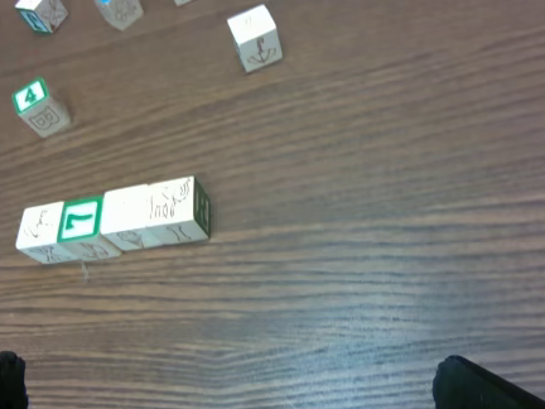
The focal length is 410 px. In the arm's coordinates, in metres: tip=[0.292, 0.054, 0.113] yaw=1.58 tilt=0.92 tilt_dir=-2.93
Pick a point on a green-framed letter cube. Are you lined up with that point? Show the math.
Green-framed letter cube: at (43, 112)
Where the gripper would land if it went straight down: (300, 404)
Gap right in the picture ≈ -0.191 m
Gap up in the picture ≈ 0.212 m
Picture right, in the arm's axes = (cos(yaw), sin(yaw)) = (cos(1.58), sin(1.58)) = (-0.009, 1.000)
Picture up, in the arm's axes = (-sin(yaw), cos(yaw)) = (-1.000, -0.009)
Move = gap right * picture right + gap up * picture up = -0.191 * (-0.009, 1.000) + 0.212 * (-1.000, -0.009) = (-0.210, -0.193) m
New position = tip + move = (0.292, 0.054) + (-0.210, -0.193) = (0.082, -0.139) m
Distance to move = sqrt((-0.210)^2 + (-0.193)^2) = 0.285 m
Lined up (within 0.02 m)? 0.285 >= 0.02, so no
